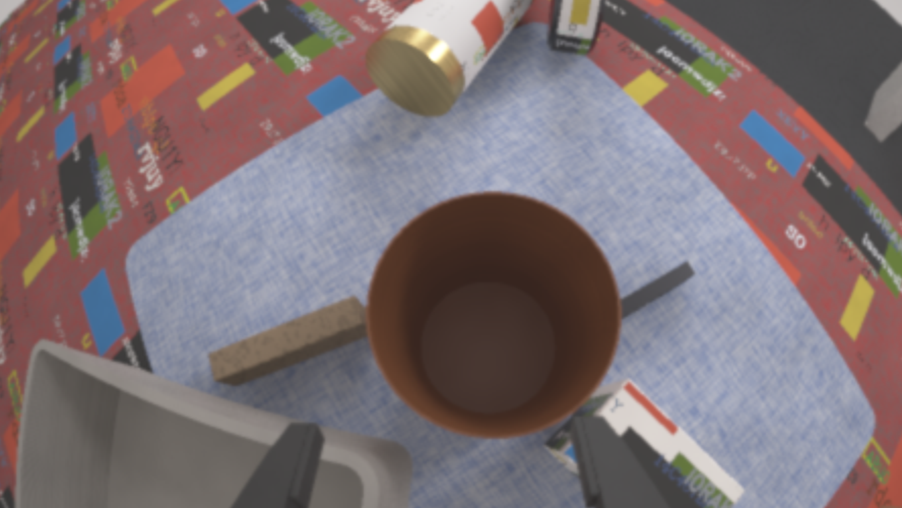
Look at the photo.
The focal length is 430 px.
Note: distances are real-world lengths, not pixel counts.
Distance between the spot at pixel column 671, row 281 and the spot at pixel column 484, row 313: 109 mm
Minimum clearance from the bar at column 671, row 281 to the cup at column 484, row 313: 22 mm
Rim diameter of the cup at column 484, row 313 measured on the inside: 91 mm
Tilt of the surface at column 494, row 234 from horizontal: 85°
